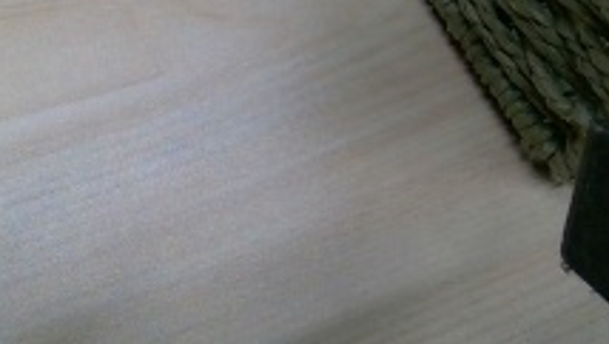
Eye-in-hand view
distance from camera to the table at (52, 12) = 138 mm
real distance pixel (502, 268) to the table at (52, 12) = 115 mm
straight-line distance pixel (109, 234) to pixel (476, 308) = 74 mm
distance from camera to pixel (502, 268) = 133 mm
